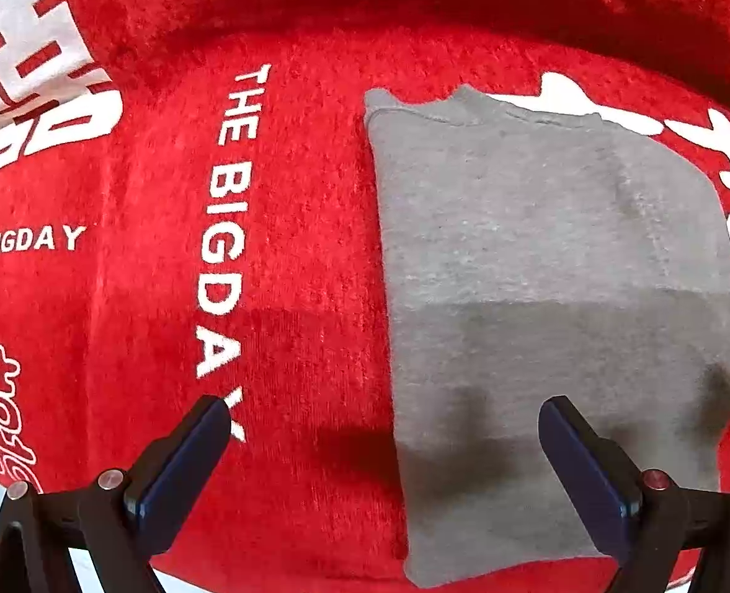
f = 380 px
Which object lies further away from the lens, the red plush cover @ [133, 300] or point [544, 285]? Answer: red plush cover @ [133, 300]
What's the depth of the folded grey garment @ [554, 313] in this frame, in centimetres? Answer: 17.4
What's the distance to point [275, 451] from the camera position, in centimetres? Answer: 23.3
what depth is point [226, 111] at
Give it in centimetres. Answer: 30.1
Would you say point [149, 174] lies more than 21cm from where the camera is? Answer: yes
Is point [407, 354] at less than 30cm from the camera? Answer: yes
